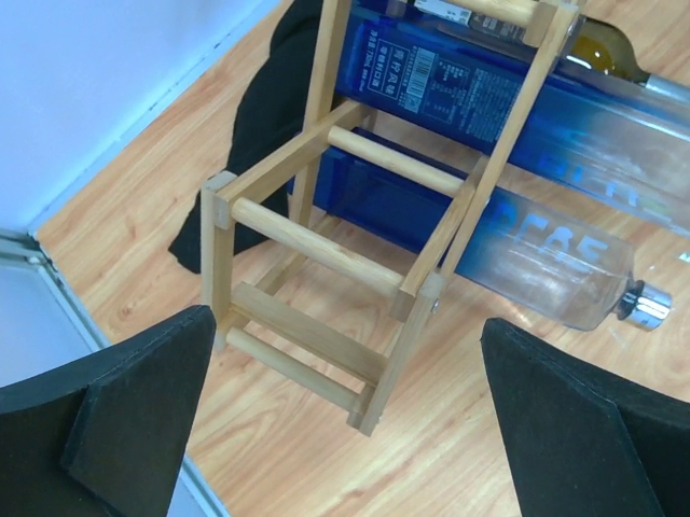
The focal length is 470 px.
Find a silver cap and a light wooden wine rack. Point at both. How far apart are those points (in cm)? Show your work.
Silver cap: pixel (652, 306), depth ≈ 33.1 cm
Light wooden wine rack: pixel (243, 304), depth ≈ 31.1 cm
Offset in the image plane ≈ 28.9 cm
Depth offset = 33.1 - 31.1 = 2.0 cm
Straight-line distance = √(offset in the image plane² + depth offset²) = √(28.9² + 2.0²) = 29.0 cm
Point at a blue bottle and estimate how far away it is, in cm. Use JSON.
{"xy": [646, 153], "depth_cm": 26.9}
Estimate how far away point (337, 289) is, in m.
0.463
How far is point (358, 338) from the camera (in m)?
0.454
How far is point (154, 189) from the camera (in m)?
0.514
